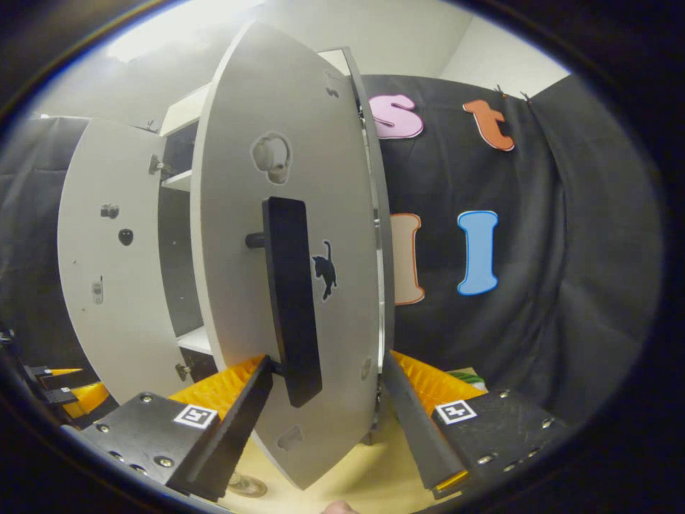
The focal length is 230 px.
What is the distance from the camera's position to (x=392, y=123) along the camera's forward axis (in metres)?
0.617

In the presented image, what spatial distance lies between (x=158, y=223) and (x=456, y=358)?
3.336 feet

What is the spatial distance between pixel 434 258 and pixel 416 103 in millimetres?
603

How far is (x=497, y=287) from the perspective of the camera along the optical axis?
0.618 meters

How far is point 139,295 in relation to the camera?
12.70 inches

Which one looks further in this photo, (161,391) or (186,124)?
(186,124)

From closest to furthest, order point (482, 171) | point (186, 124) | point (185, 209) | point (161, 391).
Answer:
point (161, 391) → point (186, 124) → point (185, 209) → point (482, 171)

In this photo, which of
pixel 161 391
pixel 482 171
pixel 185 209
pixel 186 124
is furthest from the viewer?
pixel 482 171

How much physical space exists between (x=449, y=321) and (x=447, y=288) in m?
0.129

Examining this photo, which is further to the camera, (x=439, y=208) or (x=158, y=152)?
(x=439, y=208)

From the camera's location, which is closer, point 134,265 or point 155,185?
point 134,265

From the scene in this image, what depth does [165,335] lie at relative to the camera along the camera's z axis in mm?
375

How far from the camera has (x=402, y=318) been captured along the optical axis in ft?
2.274

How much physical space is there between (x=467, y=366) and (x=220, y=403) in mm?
886

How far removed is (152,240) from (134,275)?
0.343 ft

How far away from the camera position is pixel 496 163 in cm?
56.6

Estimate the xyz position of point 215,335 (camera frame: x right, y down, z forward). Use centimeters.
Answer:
(-7.2, 5.1, 10.8)

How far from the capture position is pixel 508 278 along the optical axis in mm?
605

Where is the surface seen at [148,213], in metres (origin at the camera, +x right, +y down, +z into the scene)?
(-0.422, -0.115, 0.359)

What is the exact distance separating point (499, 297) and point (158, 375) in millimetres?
994

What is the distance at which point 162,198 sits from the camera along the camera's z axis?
15.99 inches

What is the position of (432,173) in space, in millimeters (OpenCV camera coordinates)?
(279, -290, 620)

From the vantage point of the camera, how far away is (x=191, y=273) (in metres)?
0.507
